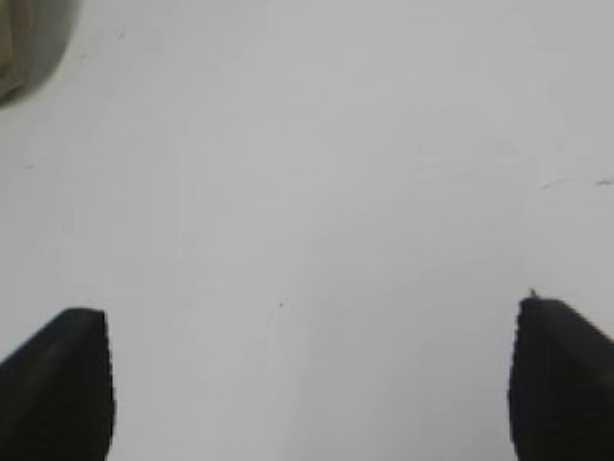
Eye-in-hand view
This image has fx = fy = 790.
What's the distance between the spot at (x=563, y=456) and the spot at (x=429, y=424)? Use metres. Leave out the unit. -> 0.237
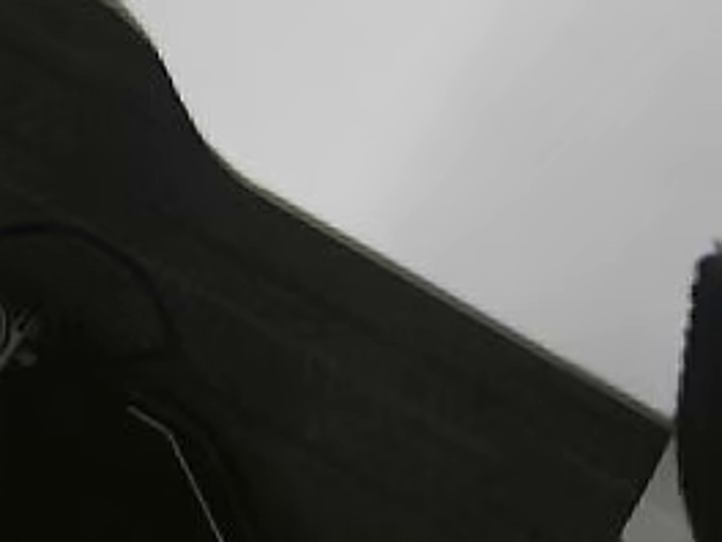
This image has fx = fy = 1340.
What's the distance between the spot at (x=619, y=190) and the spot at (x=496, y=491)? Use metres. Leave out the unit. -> 0.753
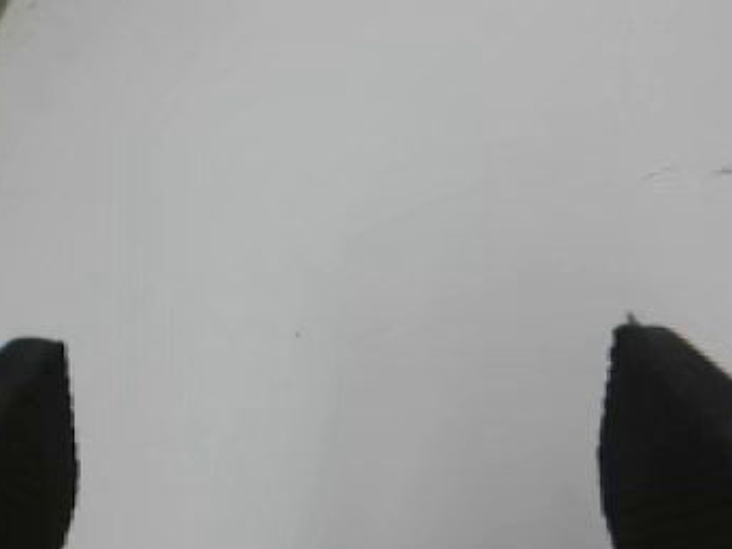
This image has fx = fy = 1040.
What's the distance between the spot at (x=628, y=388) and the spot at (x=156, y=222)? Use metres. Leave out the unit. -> 0.302
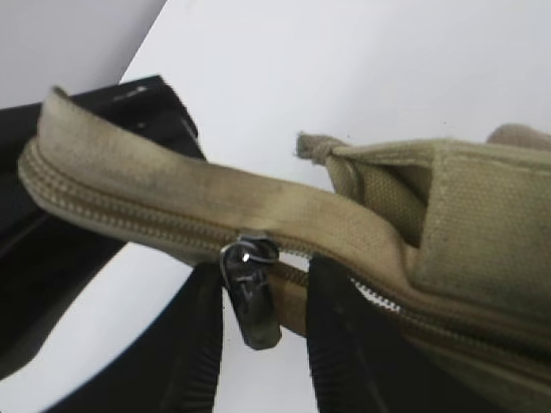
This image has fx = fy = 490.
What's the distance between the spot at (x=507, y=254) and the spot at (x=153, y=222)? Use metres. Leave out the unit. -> 0.082
